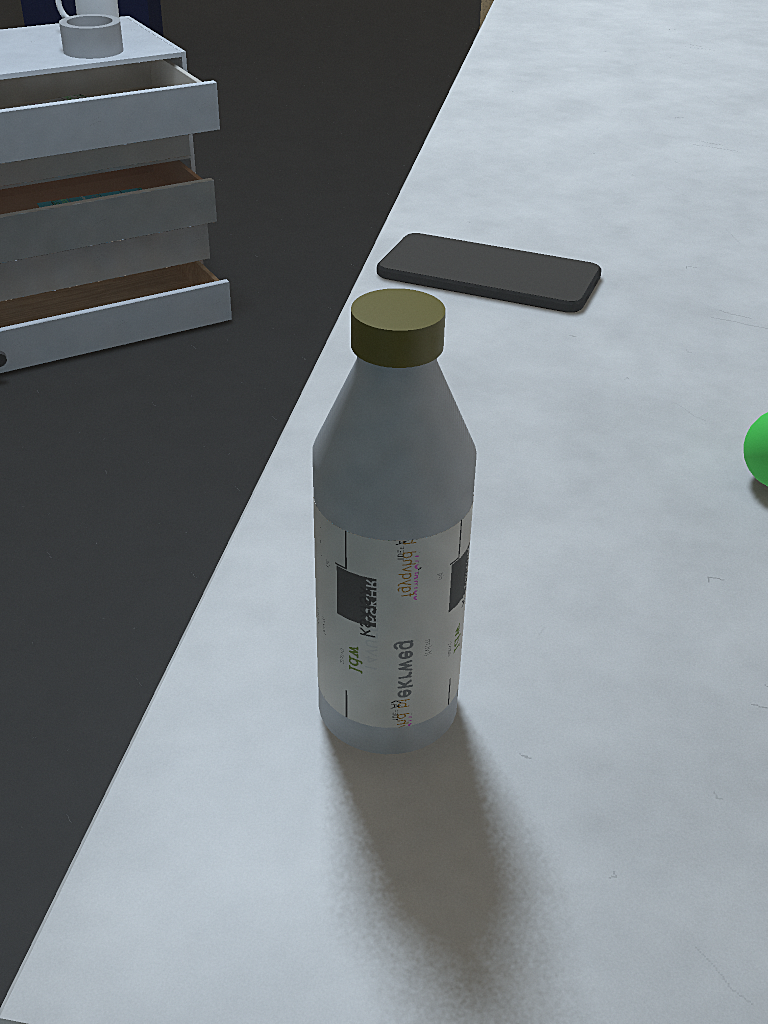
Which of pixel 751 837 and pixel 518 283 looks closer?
pixel 751 837

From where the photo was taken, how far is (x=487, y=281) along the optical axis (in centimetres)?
76.8

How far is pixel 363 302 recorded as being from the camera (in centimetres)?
35.9

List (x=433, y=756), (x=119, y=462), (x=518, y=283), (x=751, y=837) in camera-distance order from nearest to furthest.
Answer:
(x=751, y=837) < (x=433, y=756) < (x=518, y=283) < (x=119, y=462)

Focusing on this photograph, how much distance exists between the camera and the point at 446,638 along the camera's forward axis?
413 mm

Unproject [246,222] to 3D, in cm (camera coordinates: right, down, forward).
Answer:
(-30.3, -63.8, 247.9)

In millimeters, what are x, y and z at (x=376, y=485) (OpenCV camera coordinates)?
(-2, -9, 365)

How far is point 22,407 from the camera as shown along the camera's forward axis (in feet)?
6.018

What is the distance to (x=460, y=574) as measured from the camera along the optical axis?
402 millimetres

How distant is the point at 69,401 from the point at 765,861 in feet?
5.319

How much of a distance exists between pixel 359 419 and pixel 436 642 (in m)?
0.094

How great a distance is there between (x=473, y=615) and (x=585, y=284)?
1.133ft

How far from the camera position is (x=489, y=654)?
0.484m

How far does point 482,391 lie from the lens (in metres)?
0.664

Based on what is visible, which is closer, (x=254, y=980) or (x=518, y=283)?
(x=254, y=980)

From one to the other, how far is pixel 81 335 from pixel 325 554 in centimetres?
165.9

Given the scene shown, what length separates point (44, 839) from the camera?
1.152 metres
